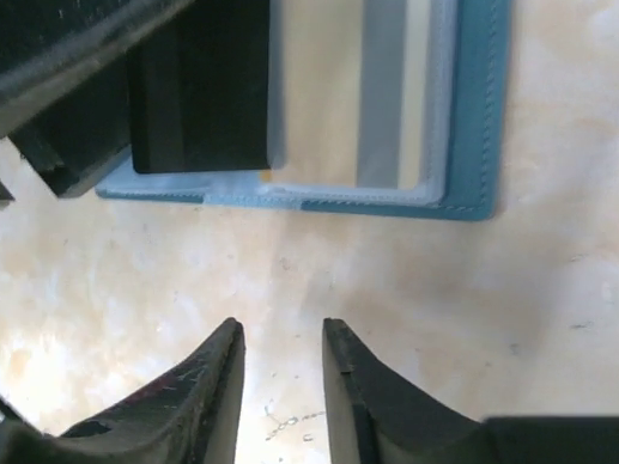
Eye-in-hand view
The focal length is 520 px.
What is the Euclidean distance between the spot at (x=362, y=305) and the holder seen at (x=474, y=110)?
2.6 inches

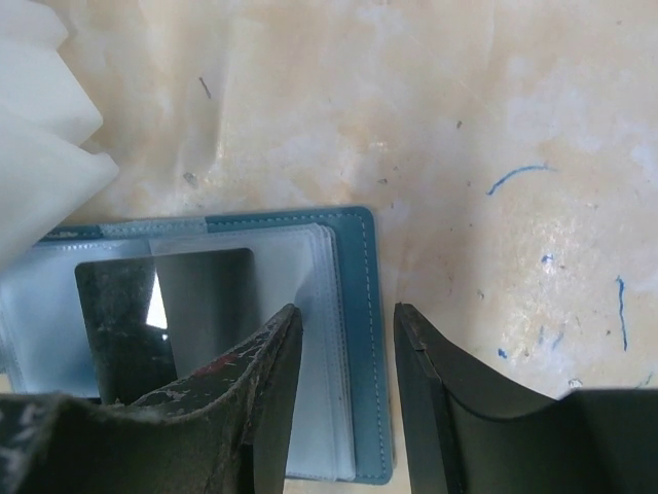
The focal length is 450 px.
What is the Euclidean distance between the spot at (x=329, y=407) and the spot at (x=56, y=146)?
4.7 inches

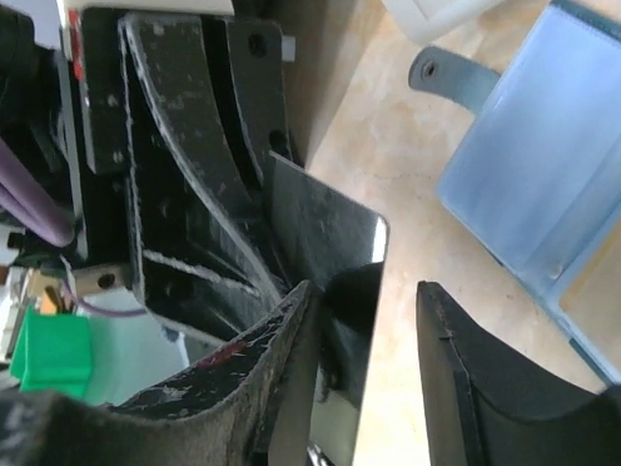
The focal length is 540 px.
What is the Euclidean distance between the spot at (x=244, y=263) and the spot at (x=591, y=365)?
5.1 inches

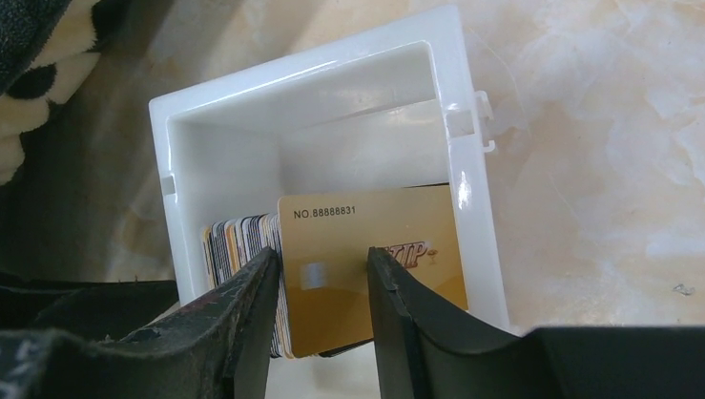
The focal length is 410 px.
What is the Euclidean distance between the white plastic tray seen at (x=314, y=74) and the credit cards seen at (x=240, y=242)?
2.7 inches

